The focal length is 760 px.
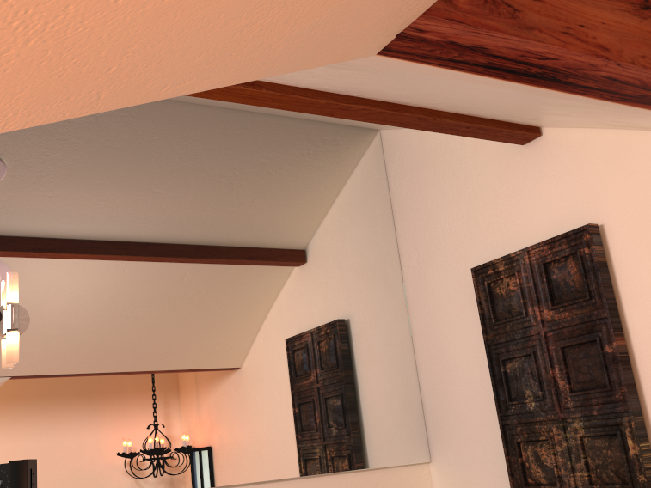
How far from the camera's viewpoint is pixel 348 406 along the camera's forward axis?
3338 millimetres

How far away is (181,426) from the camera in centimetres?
295

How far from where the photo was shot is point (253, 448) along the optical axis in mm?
3069

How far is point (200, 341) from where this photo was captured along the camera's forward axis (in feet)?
10.2

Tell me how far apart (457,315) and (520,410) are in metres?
0.57

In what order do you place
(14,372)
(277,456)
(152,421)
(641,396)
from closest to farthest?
(641,396), (14,372), (152,421), (277,456)

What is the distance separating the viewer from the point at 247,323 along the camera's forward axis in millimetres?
3223

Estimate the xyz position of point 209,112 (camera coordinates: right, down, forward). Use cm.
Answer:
(-53, -60, 350)

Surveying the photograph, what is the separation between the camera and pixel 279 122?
12.0 ft

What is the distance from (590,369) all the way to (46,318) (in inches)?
77.6

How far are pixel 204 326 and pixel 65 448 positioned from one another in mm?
712

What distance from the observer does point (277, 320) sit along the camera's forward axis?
10.8 feet

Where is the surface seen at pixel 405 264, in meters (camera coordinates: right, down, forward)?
(0.39, 0.10, 3.70)

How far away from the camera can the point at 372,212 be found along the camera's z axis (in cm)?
375

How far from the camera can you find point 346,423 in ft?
10.9

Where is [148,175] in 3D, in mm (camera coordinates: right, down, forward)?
(-749, -288, 3232)

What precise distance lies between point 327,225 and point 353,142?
0.51m

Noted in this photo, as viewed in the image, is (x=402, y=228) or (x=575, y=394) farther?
(x=402, y=228)

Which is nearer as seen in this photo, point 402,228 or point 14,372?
point 14,372

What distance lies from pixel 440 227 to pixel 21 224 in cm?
178

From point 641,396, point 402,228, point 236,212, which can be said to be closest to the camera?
point 641,396

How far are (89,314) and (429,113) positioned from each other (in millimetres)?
1479

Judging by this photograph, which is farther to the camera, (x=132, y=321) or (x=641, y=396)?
(x=132, y=321)
